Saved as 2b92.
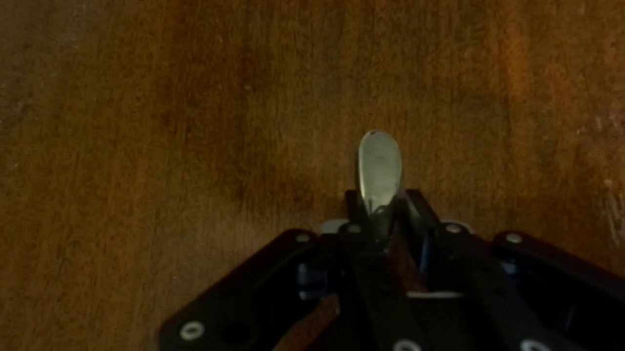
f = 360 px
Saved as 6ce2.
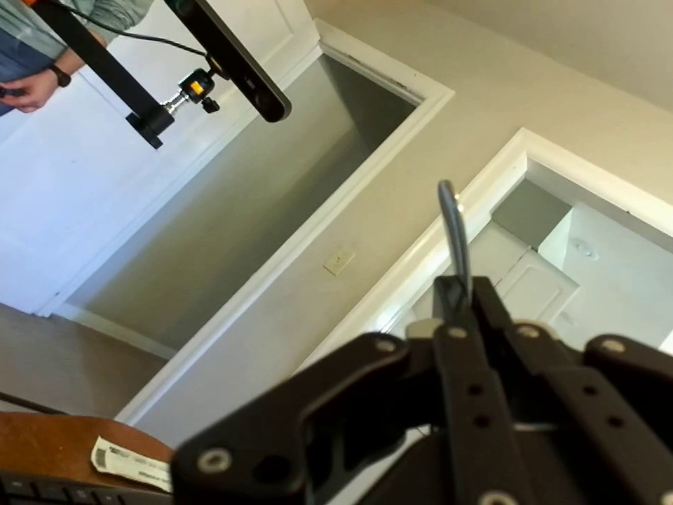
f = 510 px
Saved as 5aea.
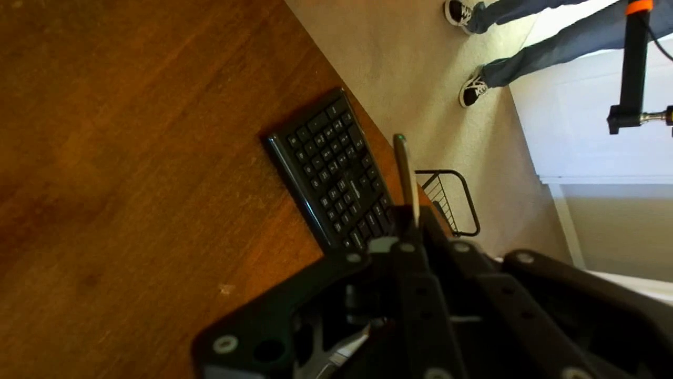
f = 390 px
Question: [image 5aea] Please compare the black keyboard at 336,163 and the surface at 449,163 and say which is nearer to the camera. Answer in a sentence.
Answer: The black keyboard at 336,163 is closer.

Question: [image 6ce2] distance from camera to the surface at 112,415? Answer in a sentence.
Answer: The surface at 112,415 sits about 238.2 cm away.

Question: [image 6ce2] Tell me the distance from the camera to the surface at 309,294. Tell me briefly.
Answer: Close to 210.9 cm.

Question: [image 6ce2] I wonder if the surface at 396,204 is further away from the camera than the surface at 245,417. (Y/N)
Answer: Y

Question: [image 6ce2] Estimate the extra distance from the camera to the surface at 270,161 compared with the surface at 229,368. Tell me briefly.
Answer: Around 88.7 cm deeper.

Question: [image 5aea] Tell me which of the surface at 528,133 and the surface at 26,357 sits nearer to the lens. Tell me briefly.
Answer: Should be the surface at 26,357.

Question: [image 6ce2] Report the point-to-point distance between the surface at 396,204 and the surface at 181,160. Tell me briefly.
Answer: Roughly 117.5 cm.

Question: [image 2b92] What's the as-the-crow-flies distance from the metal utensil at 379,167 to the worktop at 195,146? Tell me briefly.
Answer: Looks like 9.6 cm.

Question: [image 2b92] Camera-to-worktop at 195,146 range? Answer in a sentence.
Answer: I'd say 18.7 cm.

